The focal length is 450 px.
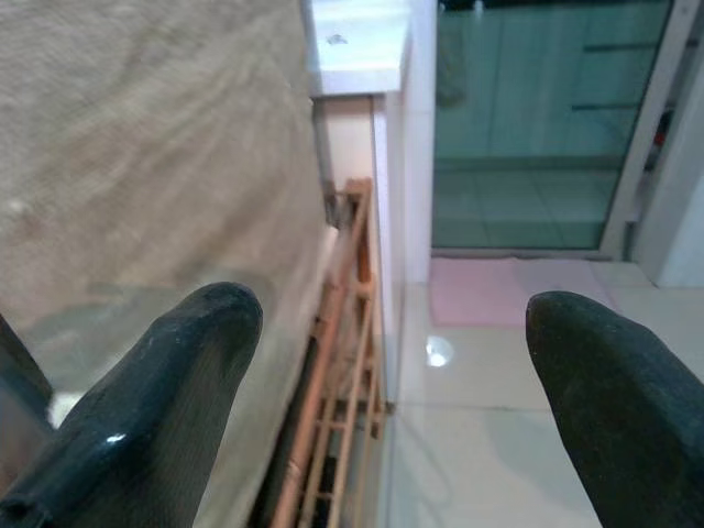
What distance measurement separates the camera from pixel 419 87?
1.07m

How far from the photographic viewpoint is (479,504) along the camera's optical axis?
0.88 m

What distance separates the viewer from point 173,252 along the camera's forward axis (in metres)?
0.17

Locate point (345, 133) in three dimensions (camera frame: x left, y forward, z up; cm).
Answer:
(1.3, 63.9, 19.4)

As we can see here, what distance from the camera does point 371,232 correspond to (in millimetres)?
720

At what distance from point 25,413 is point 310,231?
243 millimetres

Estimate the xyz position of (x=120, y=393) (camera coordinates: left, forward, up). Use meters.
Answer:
(0.032, 0.061, -0.017)

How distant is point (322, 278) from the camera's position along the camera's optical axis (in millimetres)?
391

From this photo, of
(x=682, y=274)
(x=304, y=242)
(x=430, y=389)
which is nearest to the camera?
(x=304, y=242)

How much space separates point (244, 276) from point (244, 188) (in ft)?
0.15

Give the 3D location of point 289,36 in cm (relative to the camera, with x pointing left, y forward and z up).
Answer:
(4.6, 31.0, 16.3)

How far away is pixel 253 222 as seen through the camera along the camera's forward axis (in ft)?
0.80

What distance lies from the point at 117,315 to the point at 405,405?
39.56 inches

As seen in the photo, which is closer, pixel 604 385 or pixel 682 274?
pixel 604 385

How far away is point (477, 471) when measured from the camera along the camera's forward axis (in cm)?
93.5

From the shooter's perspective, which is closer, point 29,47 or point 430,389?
point 29,47

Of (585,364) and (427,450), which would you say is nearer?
(585,364)

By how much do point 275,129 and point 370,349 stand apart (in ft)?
1.83

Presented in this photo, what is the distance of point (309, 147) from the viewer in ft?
1.18

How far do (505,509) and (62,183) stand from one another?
0.97 metres

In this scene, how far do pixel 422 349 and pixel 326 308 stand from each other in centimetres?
86.2

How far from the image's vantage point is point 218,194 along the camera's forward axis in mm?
204

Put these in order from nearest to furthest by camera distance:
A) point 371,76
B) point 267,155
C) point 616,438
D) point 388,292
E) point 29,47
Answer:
point 616,438 → point 29,47 → point 267,155 → point 371,76 → point 388,292
